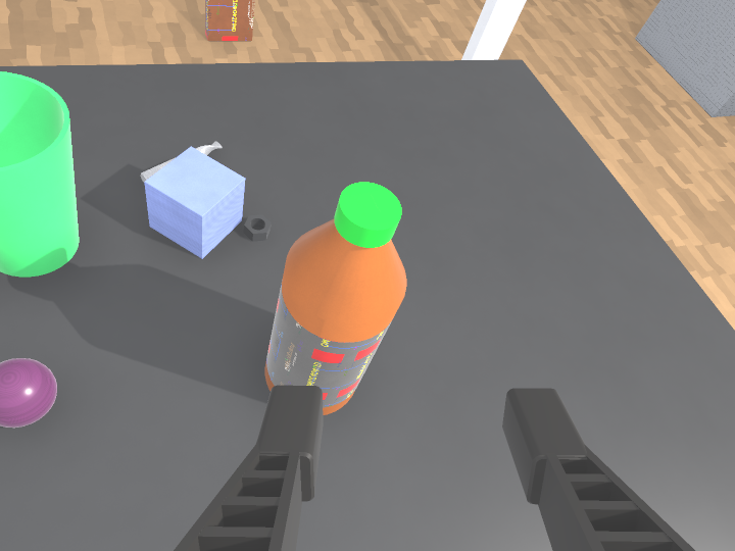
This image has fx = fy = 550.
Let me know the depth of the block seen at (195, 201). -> 39.6 cm
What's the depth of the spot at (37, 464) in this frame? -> 32.2 cm
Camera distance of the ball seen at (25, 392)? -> 30.8 cm
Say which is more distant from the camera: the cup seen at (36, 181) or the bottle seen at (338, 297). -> the cup
